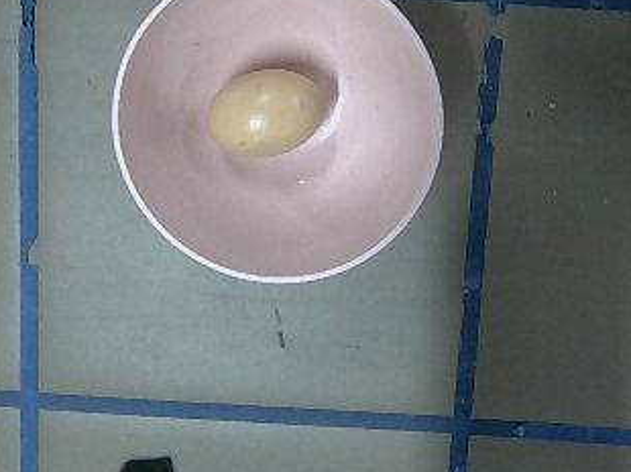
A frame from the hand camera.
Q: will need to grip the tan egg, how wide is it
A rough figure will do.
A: 6 centimeters.
